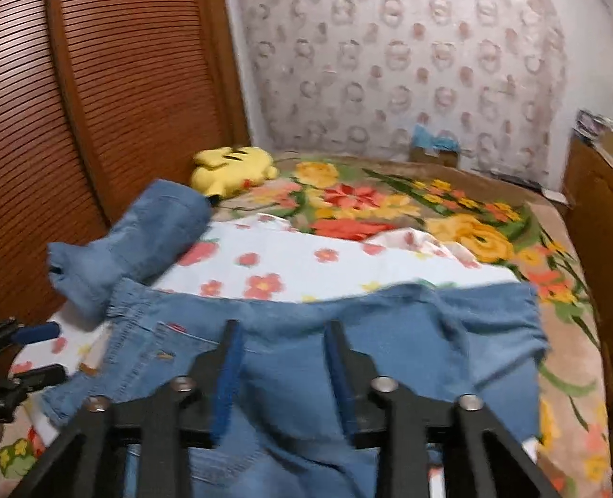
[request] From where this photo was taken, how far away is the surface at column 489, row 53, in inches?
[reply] 48.7in
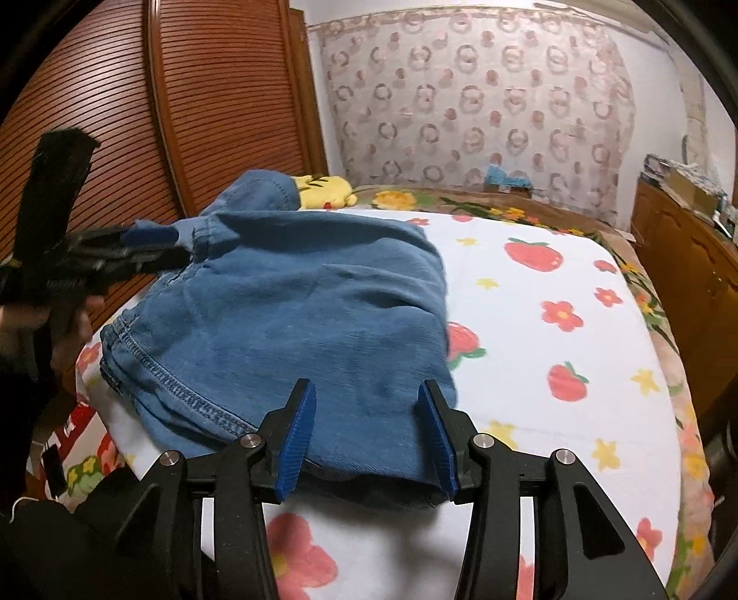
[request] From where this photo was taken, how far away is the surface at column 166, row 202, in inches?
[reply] 27.5in
